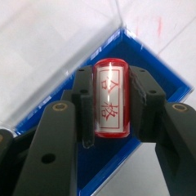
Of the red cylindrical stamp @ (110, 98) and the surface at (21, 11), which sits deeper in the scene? the surface at (21, 11)
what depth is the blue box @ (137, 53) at 15.8 cm
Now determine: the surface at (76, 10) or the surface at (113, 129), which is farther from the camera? the surface at (76, 10)
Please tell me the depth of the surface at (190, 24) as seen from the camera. 17.7 cm
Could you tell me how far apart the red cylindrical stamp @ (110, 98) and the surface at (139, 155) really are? 8.4 cm
